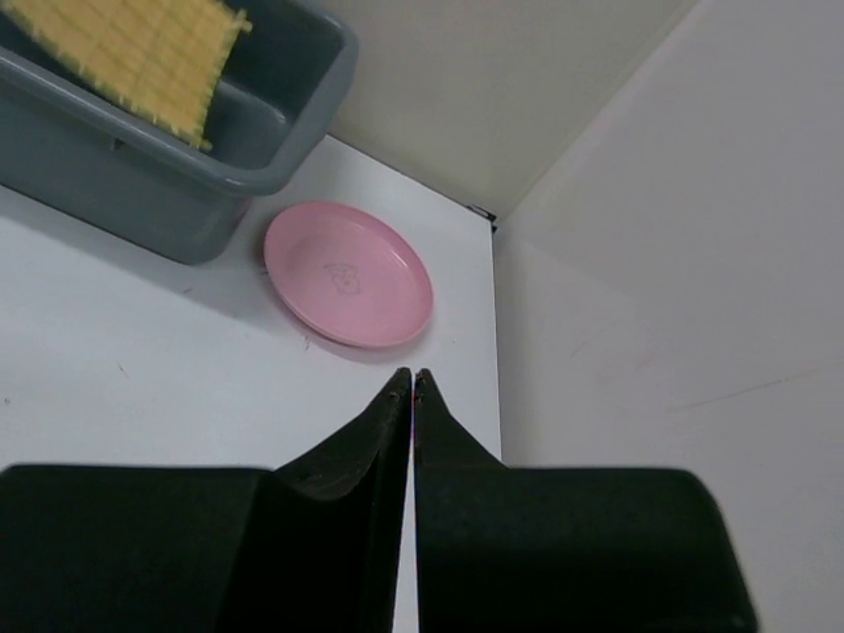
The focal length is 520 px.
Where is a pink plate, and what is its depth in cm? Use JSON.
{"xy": [344, 271], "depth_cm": 58.9}
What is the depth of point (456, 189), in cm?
81.9
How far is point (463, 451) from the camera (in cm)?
8.6
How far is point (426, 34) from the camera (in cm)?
64.9
